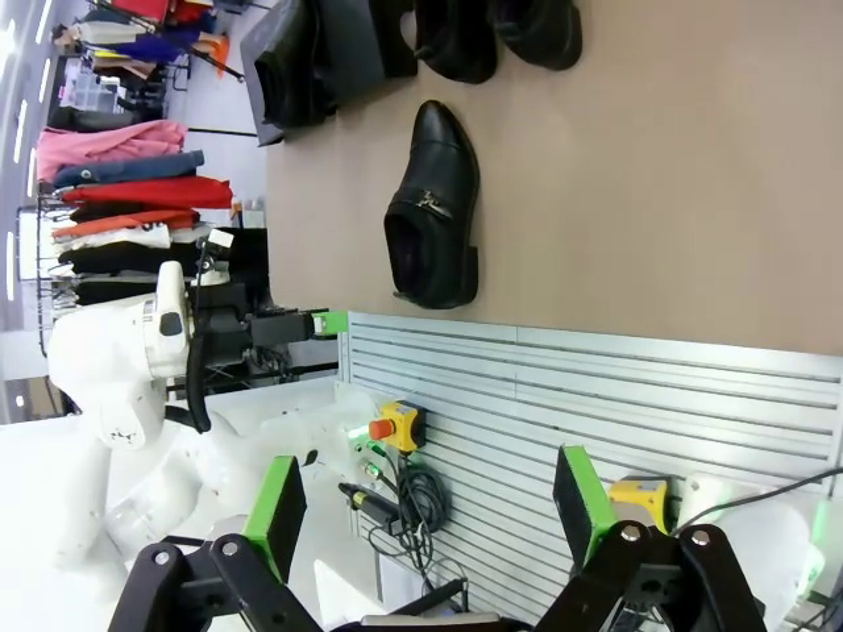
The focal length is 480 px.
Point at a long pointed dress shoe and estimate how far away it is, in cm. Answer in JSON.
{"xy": [431, 210], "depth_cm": 54.1}
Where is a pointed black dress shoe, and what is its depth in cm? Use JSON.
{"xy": [540, 29], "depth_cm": 39.4}
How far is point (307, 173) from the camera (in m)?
0.90
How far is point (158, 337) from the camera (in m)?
0.43
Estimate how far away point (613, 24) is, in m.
0.41
